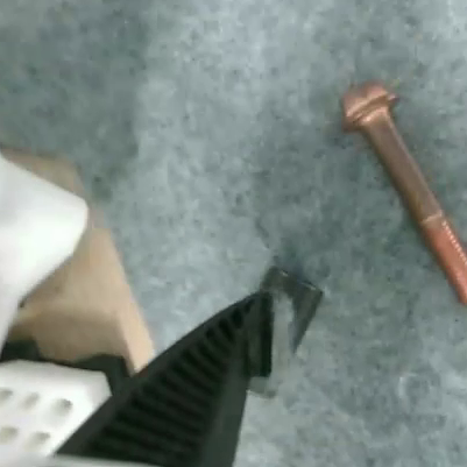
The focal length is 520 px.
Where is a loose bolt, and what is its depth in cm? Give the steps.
Pixel: (414, 192)
Endpoints: (357, 87), (461, 302)
Span in pixels = √((461 − 357)² + (302 − 87)²) = 239 px
True span ≈ 7.0 cm
Depth = focal length × true span / span in pixels = 520 × 7.0 / 239 = 15.2 cm
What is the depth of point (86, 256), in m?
0.159
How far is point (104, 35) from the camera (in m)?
0.167
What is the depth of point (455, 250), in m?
0.153
